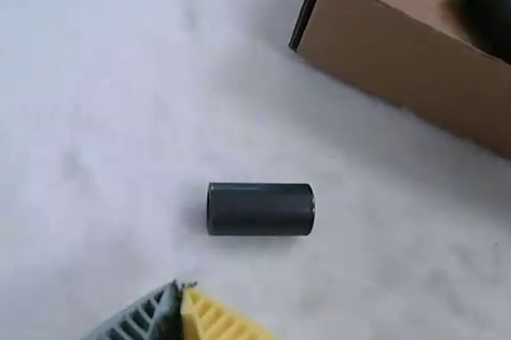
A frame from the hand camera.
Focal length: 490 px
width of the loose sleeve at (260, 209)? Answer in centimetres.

About 1.7 centimetres.

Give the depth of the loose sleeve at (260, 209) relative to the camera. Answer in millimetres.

Around 156 millimetres.

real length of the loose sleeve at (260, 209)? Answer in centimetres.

3.5 centimetres.

